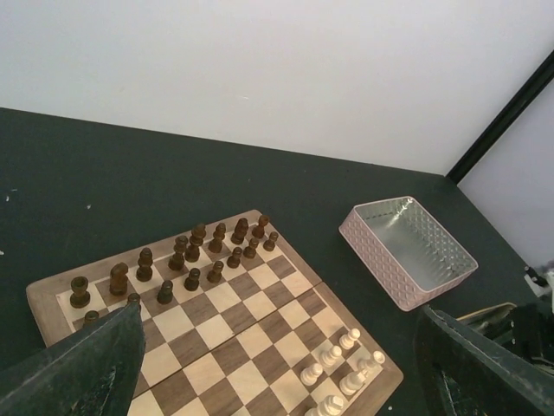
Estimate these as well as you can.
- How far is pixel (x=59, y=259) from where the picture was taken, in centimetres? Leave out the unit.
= 36.4
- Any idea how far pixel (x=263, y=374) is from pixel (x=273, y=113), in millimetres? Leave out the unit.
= 478
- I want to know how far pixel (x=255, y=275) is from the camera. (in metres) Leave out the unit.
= 0.412
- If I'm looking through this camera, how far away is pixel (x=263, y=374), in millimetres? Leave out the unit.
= 329
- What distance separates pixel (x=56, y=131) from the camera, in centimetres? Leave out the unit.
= 50.8
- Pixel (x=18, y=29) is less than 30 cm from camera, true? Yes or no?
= no
